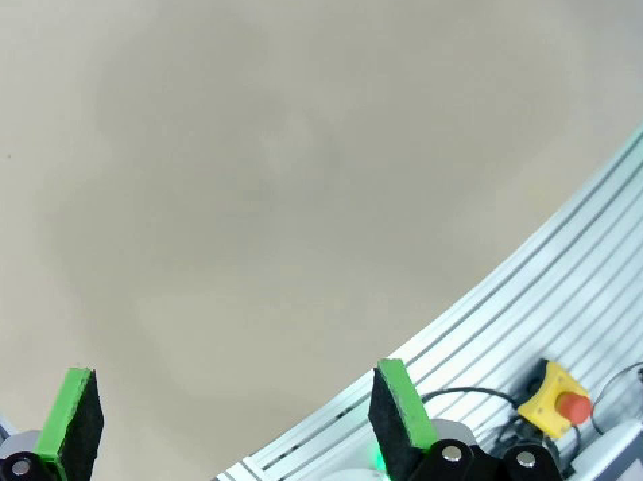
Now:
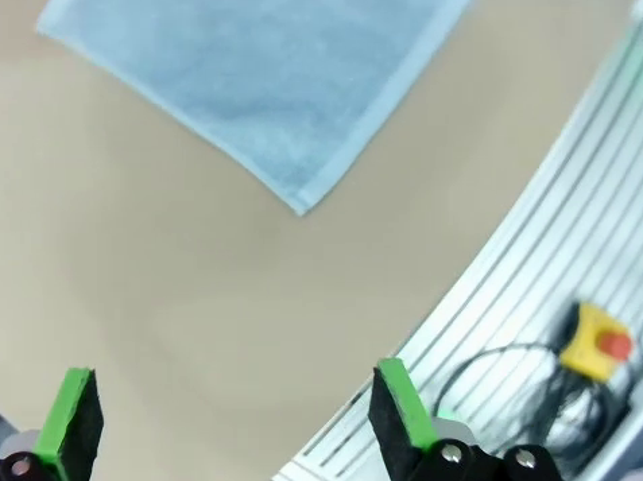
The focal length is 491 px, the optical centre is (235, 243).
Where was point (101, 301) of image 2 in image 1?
[89, 260]
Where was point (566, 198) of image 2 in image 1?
[555, 260]
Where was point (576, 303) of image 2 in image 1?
[543, 361]
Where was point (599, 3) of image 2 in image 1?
[633, 86]
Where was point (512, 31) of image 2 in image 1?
[550, 92]
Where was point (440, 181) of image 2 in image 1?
[452, 215]
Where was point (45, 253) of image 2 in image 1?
[41, 200]
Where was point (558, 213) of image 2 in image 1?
[544, 272]
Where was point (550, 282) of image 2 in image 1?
[523, 335]
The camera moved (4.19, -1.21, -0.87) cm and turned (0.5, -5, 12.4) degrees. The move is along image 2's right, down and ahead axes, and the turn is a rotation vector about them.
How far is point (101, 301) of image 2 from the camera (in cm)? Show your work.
Same point in image 1: (89, 260)
Lens distortion: small
Without the rotation = (89, 260) rotated by (-0.5, 5, -12.4) degrees = (141, 290)
Disparity in x = 141 - 101 = 40 px
Pixels from centre = 141 - 235 = -94 px
Depth = (focal length * move right - pixels from centre * move ahead) / disparity = (491 * 4.19 - (-94) * (-0.87)) / 40 = (2057.29 - 81.78) / 40 = 1975.51 / 40 = 49.4 cm
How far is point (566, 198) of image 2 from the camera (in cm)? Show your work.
Same point in image 1: (555, 260)
Lens distortion: too large to triangulate
Estimated depth ~ 51.6 cm
